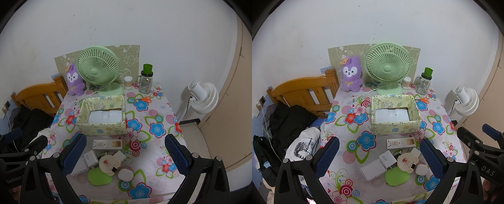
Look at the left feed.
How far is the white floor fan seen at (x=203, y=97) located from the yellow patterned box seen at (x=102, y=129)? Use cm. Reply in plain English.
Roughly 75.2 cm in a straight line.
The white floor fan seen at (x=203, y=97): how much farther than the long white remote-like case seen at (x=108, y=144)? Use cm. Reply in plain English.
Approximately 21.1 cm.
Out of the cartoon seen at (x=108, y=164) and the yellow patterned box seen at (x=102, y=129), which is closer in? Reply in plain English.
Pretty sure it's the cartoon.
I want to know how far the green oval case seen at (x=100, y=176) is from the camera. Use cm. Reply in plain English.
That's 28.3 cm.
